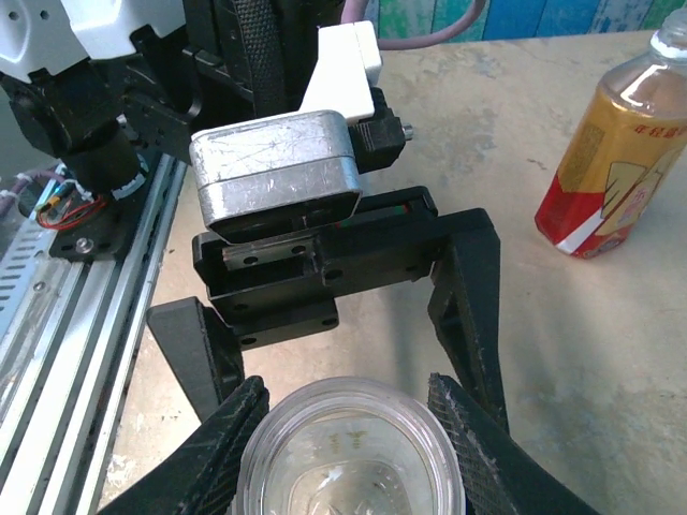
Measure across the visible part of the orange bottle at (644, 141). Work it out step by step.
Actual size ≈ 6.5 cm
Opposite edges: (585, 113), (677, 157)
Size in pixels = √((677 − 585)² + (157 − 113)²) = 102 px
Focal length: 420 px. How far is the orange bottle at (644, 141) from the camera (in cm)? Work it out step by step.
Depth = focal length × actual size / size in pixels = 420 × 6.5 / 102 = 26.8 cm
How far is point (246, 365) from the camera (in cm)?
31.6
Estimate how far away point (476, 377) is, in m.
0.157
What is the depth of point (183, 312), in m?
0.149
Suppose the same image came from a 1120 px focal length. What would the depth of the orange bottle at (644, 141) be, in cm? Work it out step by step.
Depth = focal length × actual size / size in pixels = 1120 × 6.5 / 102 = 71.4 cm
